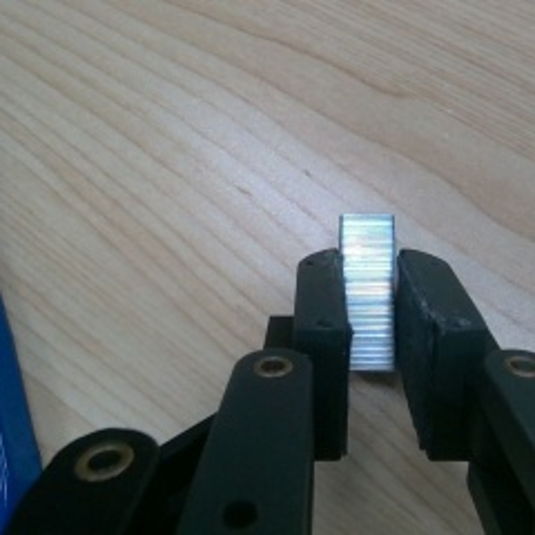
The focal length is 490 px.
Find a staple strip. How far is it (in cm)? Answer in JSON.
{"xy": [368, 293], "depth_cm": 9.5}
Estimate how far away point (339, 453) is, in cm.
7.7
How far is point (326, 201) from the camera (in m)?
0.127
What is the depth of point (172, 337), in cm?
11.9
